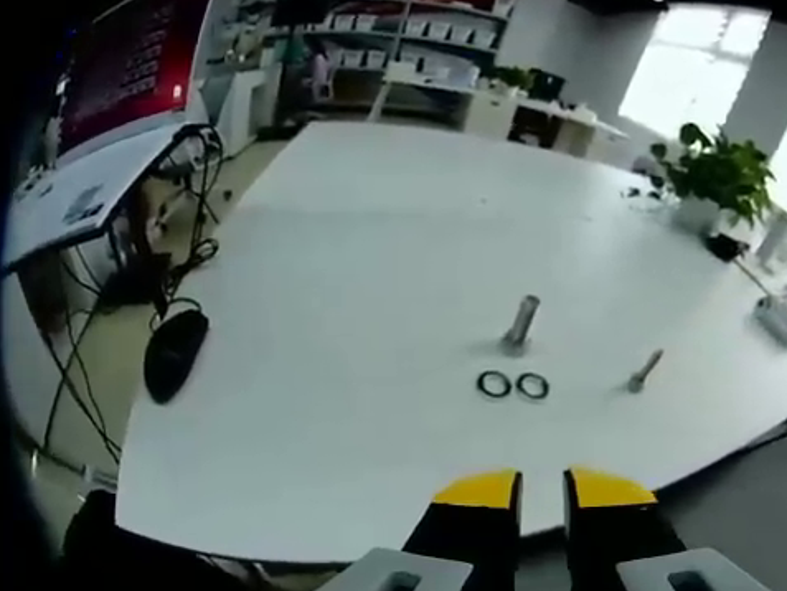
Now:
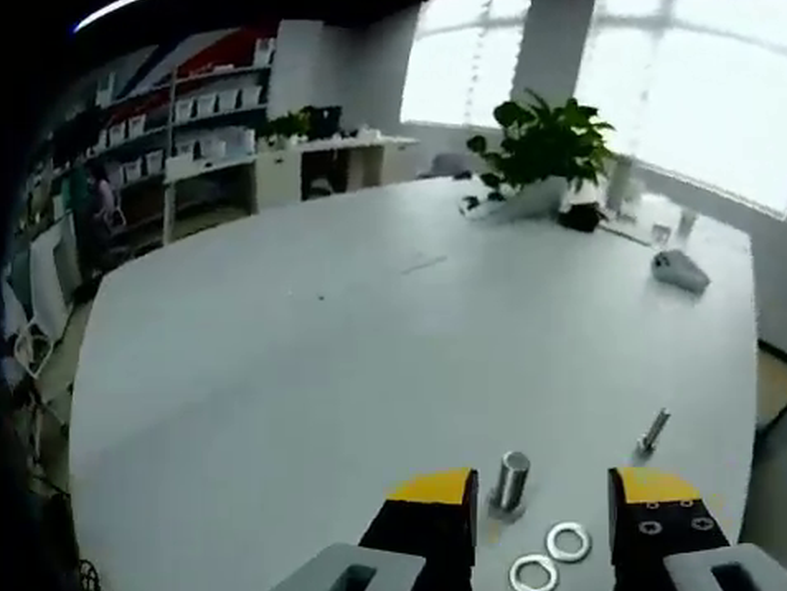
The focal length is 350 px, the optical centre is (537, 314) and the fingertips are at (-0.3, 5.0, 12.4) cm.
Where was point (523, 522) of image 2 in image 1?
[514, 360]
